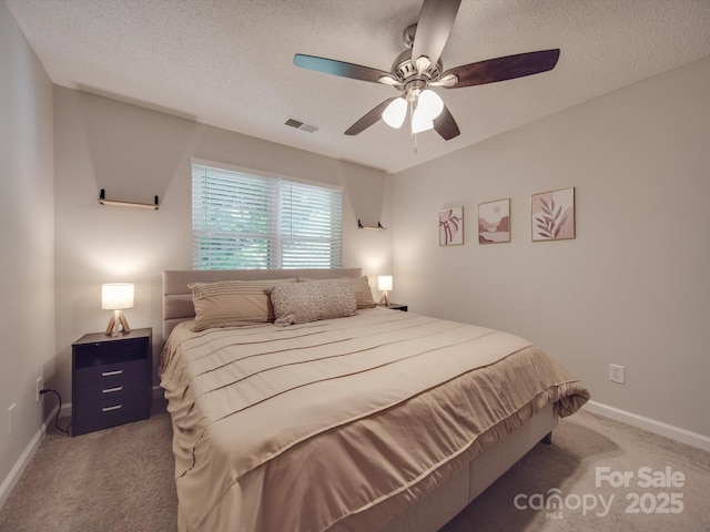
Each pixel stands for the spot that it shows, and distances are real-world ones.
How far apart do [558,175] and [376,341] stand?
2312 mm

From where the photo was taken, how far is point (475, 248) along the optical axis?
3260mm

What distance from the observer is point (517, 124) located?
9.23 feet

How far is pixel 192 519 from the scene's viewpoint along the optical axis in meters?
0.83

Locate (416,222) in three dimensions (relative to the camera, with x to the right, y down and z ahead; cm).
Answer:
(87, -62, 399)

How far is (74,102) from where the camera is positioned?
2295 mm

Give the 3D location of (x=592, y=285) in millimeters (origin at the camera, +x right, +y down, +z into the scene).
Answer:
(2009, 164, 2381)

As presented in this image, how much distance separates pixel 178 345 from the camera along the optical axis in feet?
6.31

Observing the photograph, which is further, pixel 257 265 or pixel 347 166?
pixel 347 166

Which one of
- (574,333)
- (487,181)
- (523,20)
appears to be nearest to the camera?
(523,20)

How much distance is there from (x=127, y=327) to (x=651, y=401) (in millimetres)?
4092

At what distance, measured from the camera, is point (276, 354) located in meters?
1.54

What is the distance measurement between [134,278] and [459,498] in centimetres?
289

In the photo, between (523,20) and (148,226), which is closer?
(523,20)

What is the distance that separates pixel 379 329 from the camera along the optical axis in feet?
6.93

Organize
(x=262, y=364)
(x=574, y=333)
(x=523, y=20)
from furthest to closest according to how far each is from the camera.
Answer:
(x=574, y=333), (x=523, y=20), (x=262, y=364)

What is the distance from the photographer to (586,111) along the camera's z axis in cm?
240

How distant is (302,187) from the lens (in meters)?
3.50

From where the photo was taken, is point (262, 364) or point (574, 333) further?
point (574, 333)

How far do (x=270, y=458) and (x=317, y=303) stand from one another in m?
1.71

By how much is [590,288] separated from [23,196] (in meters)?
4.14

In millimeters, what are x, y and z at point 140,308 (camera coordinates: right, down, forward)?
(-1925, 383, 2529)

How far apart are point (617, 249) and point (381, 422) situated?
2449mm
